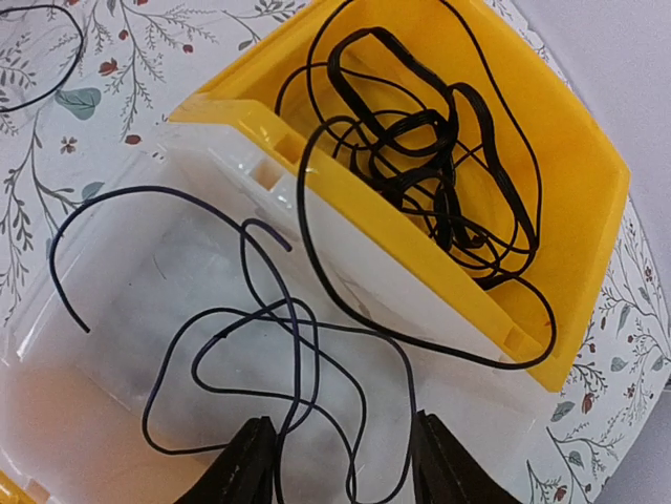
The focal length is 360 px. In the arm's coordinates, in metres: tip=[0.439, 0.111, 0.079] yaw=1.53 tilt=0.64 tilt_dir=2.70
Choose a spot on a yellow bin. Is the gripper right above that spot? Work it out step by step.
Yellow bin: at (583, 172)
Going straight down, the gripper lands at: (301, 385)
Gap right in the picture ≈ 0.122 m
Gap up in the picture ≈ 0.092 m
Picture right, in the arm's axes = (cos(yaw), sin(yaw)) = (cos(1.53), sin(1.53)) = (0.041, 0.999)
Picture up, in the arm's axes = (-sin(yaw), cos(yaw)) = (-0.999, 0.041)
Move = gap right * picture right + gap up * picture up = 0.122 * (0.041, 0.999) + 0.092 * (-0.999, 0.041) = (-0.087, 0.126) m
New position = tip + move = (0.439, 0.111) + (-0.087, 0.126) = (0.352, 0.237) m
Length of the move = sqrt((-0.087)^2 + 0.126^2) = 0.153 m
Lined up (within 0.02 m)? 0.153 >= 0.02, so no
